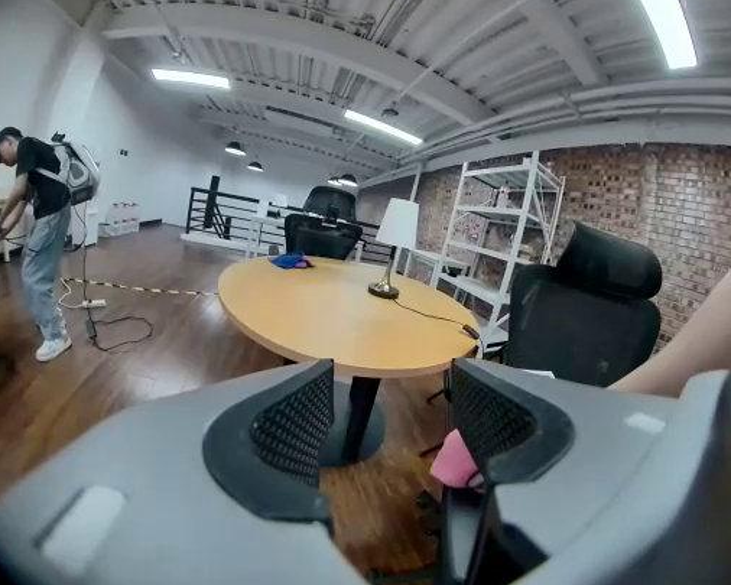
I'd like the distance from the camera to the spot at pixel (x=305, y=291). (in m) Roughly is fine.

0.7 metres

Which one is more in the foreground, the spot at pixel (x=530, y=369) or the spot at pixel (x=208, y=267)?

The spot at pixel (x=530, y=369)

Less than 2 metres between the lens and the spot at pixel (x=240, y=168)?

No

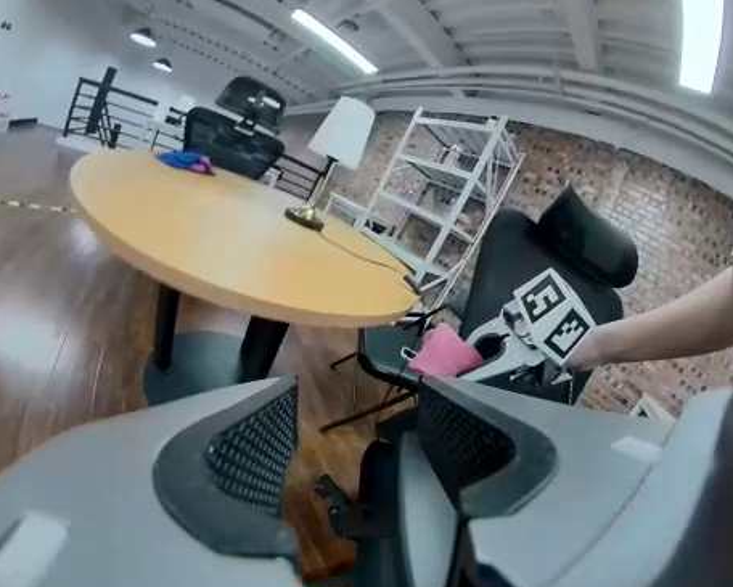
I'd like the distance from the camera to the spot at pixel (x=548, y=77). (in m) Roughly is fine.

1.4 metres

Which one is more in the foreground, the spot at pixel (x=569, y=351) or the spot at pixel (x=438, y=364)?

The spot at pixel (x=569, y=351)

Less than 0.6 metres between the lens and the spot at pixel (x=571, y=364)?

Yes

